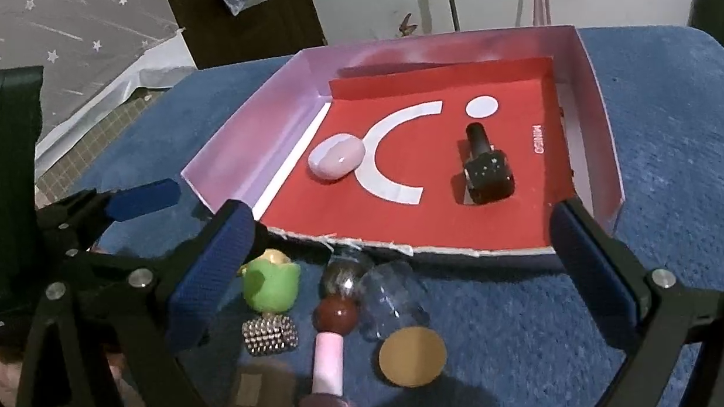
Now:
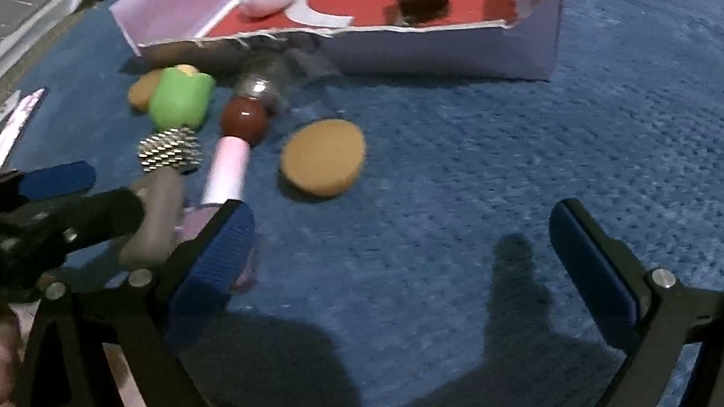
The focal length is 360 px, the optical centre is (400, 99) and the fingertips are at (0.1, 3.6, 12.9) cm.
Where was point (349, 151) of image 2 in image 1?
[433, 357]
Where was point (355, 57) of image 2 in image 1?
[431, 260]
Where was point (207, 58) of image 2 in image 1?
[291, 242]
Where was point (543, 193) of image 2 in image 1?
[583, 377]
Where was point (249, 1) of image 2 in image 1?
[320, 164]
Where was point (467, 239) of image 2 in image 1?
out of view
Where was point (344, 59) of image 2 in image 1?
[421, 260]
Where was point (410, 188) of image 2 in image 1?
[481, 378]
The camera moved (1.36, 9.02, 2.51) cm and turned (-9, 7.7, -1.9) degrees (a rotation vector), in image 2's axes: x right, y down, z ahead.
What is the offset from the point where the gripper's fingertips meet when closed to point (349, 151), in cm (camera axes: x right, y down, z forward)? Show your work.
Same point in image 1: (433, 357)
Lens distortion: too large to triangulate
Estimated depth ~ 14.8 cm
Right of the camera = (x - centre x) * depth / focal length = (349 - 400) * 14.8 / 360 = -2.1 cm
Down from the camera = (y - centre y) * depth / focal length = (151 - 99) * 14.8 / 360 = 2.1 cm
From the fingertips = (right, down, depth) - fingertips = (-2.1, 2.1, 14.8) - (0.1, 3.6, 12.9) = (-2.2, -1.5, 1.9) cm
Would closing now pinch that exact spot? no
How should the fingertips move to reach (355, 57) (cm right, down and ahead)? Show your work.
Same point in image 1: (431, 260)
Lens distortion: too large to triangulate
Estimated depth ~ 19.7 cm
Right of the camera = (x - centre x) * depth / focal length = (355 - 400) * 19.7 / 360 = -2.5 cm
Down from the camera = (y - centre y) * depth / focal length = (57 - 99) * 19.7 / 360 = -2.3 cm
From the fingertips = (right, down, depth) - fingertips = (-2.5, -2.3, 19.7) - (0.1, 3.6, 12.9) = (-2.6, -5.9, 6.8) cm
Would closing now pinch that exact spot? no
